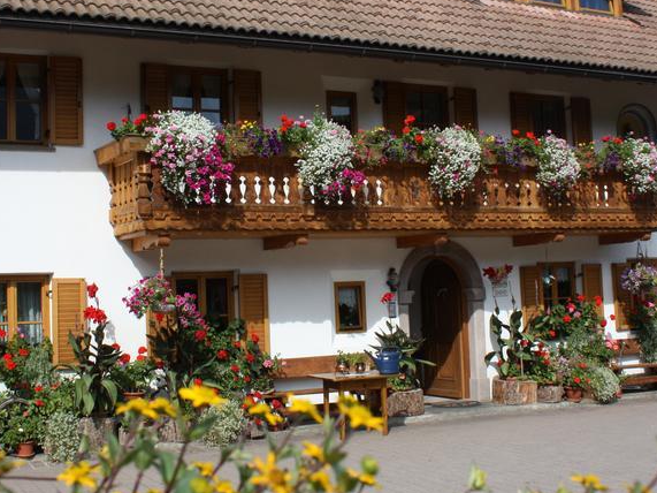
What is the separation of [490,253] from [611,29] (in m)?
5.44

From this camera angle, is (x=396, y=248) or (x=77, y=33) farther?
(x=396, y=248)

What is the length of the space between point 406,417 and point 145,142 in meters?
5.51

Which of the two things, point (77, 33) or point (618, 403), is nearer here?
point (77, 33)

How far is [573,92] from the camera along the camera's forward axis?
18.4 meters

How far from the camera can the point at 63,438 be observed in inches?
474

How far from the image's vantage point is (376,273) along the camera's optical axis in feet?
52.7

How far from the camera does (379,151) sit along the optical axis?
1450 cm

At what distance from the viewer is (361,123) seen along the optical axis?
1607 cm

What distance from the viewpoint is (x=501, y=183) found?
15.9 meters

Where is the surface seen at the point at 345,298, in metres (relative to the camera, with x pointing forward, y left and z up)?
(15.78, -0.25, -0.77)

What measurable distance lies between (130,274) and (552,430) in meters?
5.89

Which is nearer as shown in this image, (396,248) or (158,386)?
(158,386)

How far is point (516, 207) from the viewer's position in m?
16.0

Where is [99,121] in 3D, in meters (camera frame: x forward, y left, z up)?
(13.94, 3.03, 1.65)

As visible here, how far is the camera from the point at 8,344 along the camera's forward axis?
42.3 ft

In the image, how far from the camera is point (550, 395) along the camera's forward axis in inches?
658

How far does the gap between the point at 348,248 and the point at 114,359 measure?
4.26 m

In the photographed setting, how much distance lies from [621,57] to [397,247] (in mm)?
5484

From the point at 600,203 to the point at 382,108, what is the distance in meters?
3.79

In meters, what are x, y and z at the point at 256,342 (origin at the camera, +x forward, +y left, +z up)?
(14.45, 0.98, -1.30)
